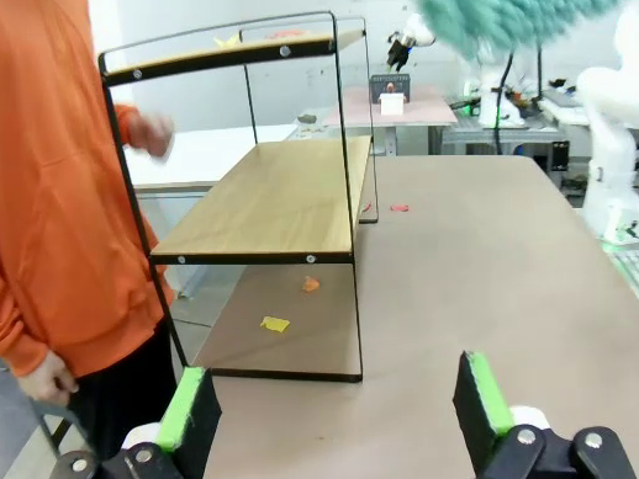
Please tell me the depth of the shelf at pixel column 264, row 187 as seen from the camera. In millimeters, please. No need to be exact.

556 millimeters

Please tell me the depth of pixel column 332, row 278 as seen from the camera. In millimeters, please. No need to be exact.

653 millimeters

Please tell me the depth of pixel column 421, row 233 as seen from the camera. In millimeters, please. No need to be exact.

755 millimeters

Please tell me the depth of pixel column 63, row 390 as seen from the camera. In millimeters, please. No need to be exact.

552 millimeters

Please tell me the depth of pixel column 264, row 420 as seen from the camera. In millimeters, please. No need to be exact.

422 millimeters

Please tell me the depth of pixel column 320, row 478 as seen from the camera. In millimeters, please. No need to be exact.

357 millimeters

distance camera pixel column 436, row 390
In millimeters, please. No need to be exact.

439 millimeters

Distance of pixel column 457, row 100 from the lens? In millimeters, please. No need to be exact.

2490 millimeters

